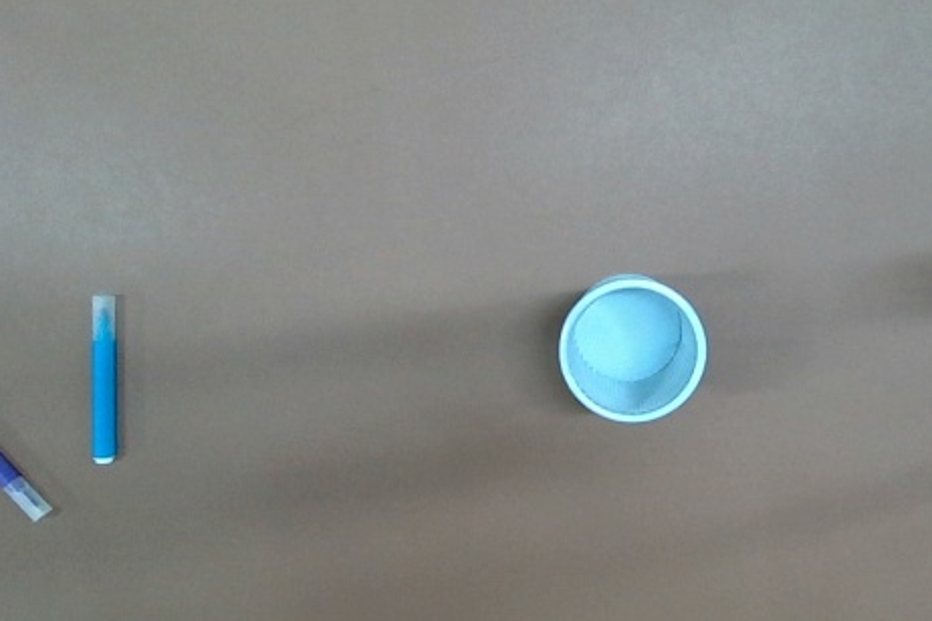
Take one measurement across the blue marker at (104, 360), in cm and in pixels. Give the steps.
Physical size: about 13.1 cm
Endpoints: (104, 295), (104, 464)
Apparent size = 464 - 295 = 169 px
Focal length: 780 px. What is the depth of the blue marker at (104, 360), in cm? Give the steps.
Distance = focal length * physical size / apparent size = 780 * 13.1 / 169 = 60.5 cm
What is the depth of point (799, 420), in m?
0.587
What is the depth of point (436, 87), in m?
0.544
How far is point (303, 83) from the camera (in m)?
0.546
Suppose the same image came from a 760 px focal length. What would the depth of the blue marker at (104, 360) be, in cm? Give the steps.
Distance = focal length * physical size / apparent size = 760 * 13.1 / 169 = 58.9 cm
